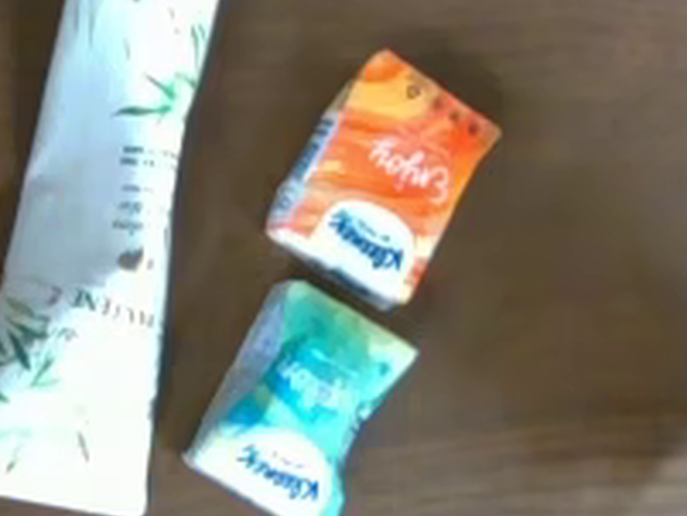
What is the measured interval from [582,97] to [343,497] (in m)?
0.183

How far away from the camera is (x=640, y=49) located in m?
0.470

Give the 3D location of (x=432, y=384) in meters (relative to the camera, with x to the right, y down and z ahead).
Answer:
(0.031, 0.048, 0.420)

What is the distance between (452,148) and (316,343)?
0.086 metres

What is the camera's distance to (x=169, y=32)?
35.1 cm

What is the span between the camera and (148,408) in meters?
0.356

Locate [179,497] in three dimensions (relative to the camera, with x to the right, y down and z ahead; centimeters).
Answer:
(-5.8, 8.4, 38.0)

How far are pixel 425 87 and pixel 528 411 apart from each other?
0.128 metres

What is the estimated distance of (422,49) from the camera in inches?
17.16

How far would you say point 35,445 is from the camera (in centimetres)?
33.5

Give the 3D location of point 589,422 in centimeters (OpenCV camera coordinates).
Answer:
(9.2, 6.4, 44.1)

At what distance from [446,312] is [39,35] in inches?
7.04

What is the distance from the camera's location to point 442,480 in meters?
0.416

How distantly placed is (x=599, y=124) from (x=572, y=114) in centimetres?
1.2

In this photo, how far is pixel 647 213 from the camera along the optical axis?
0.462 m

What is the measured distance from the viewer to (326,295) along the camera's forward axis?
40.8 cm

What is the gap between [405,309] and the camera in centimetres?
42.0
